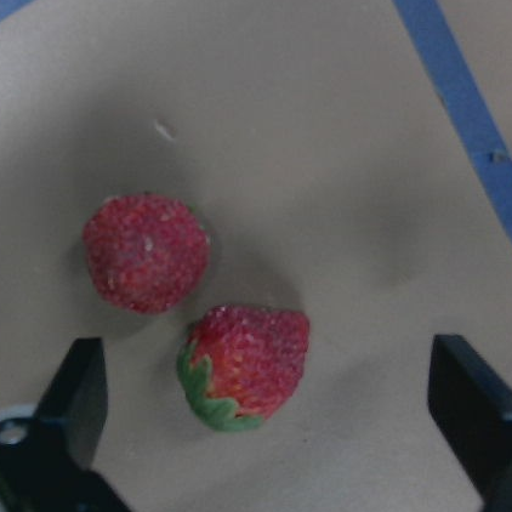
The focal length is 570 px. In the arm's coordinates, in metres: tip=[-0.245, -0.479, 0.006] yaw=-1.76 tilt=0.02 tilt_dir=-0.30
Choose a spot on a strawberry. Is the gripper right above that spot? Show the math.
Strawberry: pixel (240, 359)
Spot straight below the gripper: (265, 361)
Gap right in the image ≈ -0.007 m
Gap up in the image ≈ 0.010 m
Image right, in the arm's axes = (cos(yaw), sin(yaw)) = (cos(-1.76), sin(-1.76)) = (-0.188, -0.982)
Image up, in the arm's axes = (-sin(yaw), cos(yaw)) = (0.982, -0.188)
Move = gap right × image right + gap up × image up = -0.007 × (-0.188, -0.982) + 0.010 × (0.982, -0.188) = (0.011, 0.005) m
Target = tip + move = (-0.245, -0.479) + (0.011, 0.005) = (-0.234, -0.474) m
Length of the move = √(0.011² + 0.005²) = 0.012 m
Lined up (within 0.02 m)? 0.012 < 0.02, so yes
